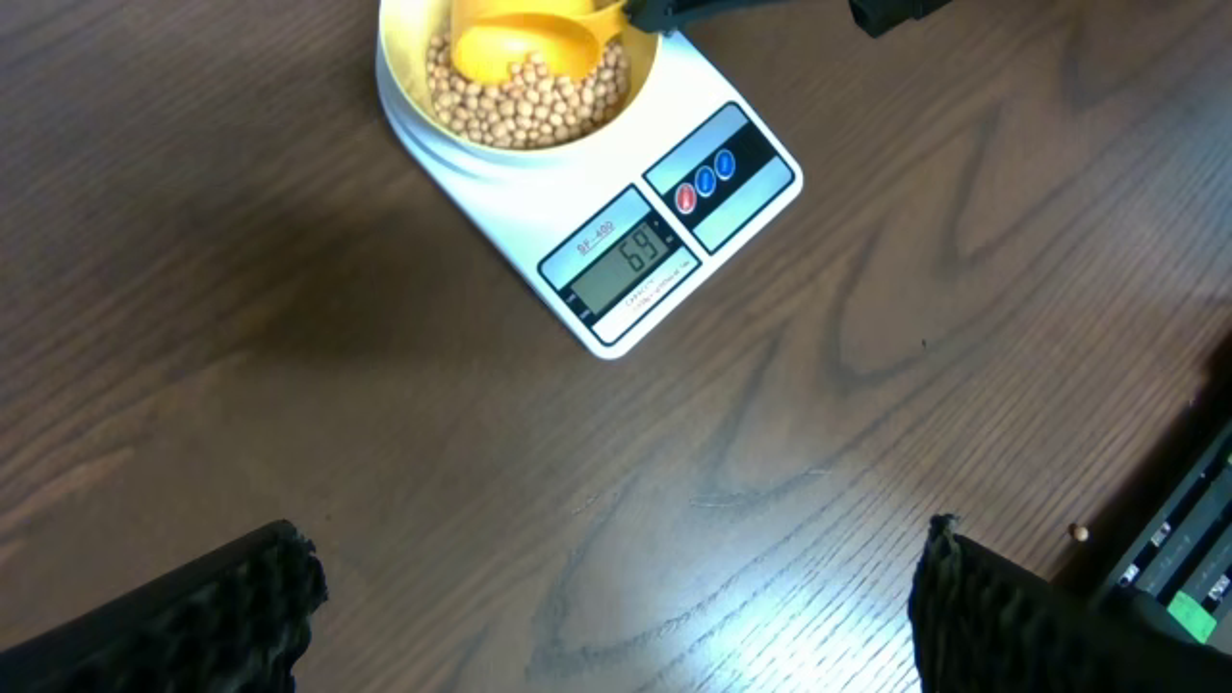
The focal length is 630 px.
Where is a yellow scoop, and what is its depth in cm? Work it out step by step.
Position in the image: (507, 29)
Edges: (453, 42), (605, 42)
Size in the image = 605 - 453 = 152 px
True size ~ 7.2 cm
Distance = focal length * true size / size in the image = 630 * 7.2 / 152 = 29.8 cm
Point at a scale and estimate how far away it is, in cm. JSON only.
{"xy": [618, 220], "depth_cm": 32.0}
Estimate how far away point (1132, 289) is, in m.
0.365
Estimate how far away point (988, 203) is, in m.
0.365
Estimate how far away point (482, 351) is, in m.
0.325
